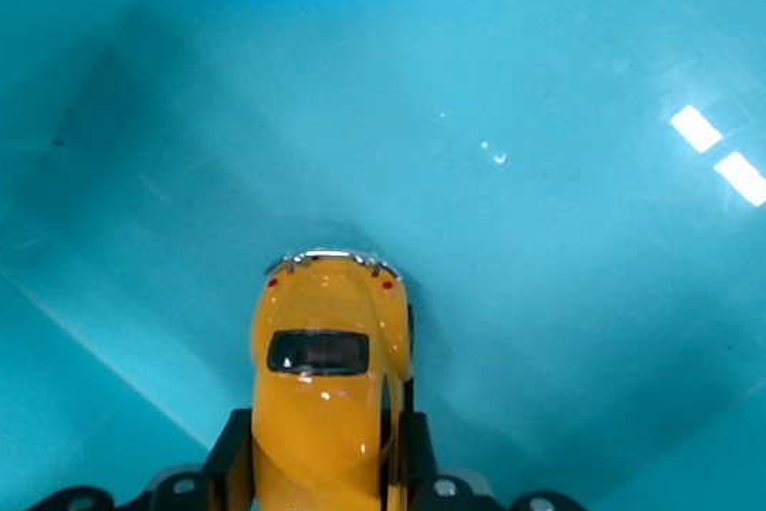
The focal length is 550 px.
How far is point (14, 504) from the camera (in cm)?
15.2
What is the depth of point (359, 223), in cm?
17.3
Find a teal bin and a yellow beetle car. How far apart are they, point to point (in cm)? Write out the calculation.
Teal bin: at (549, 105), depth ≈ 15.4 cm
Yellow beetle car: at (331, 332), depth ≈ 13.6 cm
Offset in the image plane ≈ 8.6 cm
Depth offset = 15.4 - 13.6 = 1.8 cm
Total distance = √(offset in the image plane² + depth offset²) = √(8.6² + 1.8²) = 8.8 cm
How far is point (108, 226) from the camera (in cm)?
18.8
